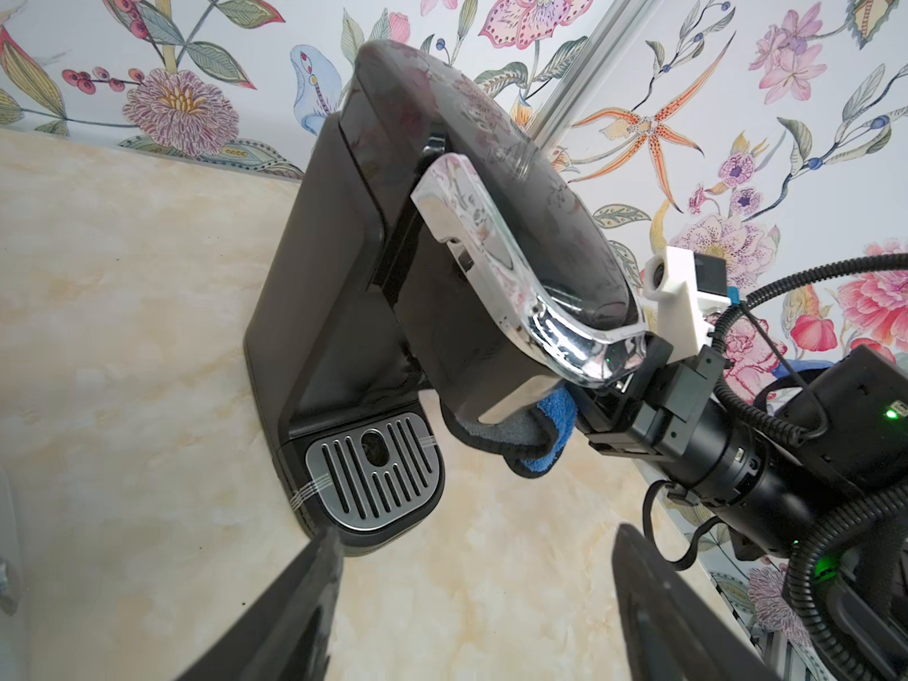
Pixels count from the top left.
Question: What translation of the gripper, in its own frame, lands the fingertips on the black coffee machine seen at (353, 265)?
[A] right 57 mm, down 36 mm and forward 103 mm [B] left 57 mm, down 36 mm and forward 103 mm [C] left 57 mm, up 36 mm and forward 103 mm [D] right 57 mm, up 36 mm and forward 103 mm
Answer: C

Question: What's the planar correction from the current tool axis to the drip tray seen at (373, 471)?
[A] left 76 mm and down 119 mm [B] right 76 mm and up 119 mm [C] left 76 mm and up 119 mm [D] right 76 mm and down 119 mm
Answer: A

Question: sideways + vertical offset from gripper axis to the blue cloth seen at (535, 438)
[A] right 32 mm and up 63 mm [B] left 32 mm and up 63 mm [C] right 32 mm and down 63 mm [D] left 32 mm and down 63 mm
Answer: C

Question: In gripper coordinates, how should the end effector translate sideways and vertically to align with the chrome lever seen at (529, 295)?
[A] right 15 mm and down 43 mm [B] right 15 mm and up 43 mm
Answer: B

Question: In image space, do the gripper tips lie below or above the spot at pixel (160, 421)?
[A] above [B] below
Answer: B

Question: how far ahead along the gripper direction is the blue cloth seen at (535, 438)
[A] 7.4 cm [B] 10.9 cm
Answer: B

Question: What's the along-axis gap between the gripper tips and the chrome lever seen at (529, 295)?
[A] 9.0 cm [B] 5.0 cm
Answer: B

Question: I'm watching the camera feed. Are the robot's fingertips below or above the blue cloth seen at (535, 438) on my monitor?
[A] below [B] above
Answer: A

